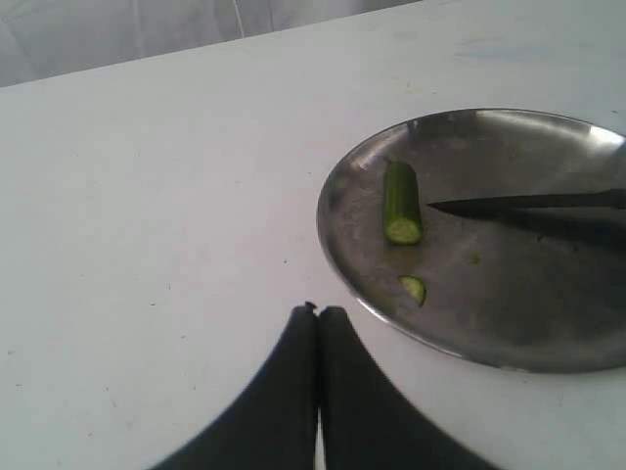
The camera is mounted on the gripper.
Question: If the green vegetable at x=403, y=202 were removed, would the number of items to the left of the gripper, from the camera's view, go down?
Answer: No.

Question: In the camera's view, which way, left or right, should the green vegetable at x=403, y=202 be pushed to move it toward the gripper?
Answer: Left.

